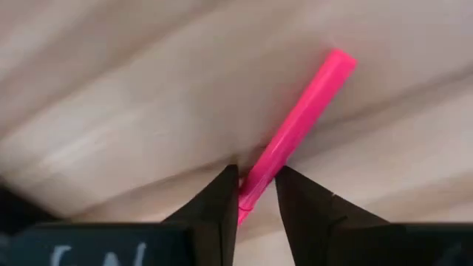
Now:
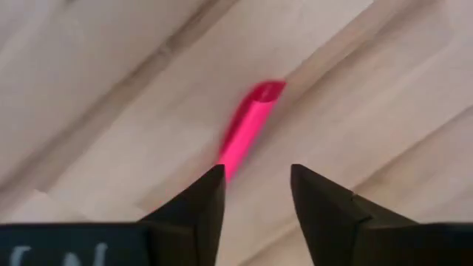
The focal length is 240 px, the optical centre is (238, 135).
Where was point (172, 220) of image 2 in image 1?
on the gripper
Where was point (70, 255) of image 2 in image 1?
on the gripper
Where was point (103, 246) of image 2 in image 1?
on the gripper
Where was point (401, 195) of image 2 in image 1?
out of view
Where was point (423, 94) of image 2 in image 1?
out of view
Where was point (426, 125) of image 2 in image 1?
out of view
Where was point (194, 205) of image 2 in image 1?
on the gripper
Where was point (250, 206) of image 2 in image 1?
hidden
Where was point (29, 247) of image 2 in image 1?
on the gripper
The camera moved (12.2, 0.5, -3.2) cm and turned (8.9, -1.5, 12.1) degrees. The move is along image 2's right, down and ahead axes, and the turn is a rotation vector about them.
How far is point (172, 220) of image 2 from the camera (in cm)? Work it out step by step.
Same point in image 1: it moves with the camera, so can't triangulate
Depth by eye ≈ 5.9 cm
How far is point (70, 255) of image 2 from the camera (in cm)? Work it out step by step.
Same point in image 1: it moves with the camera, so can't triangulate
Depth by eye ≈ 3.6 cm
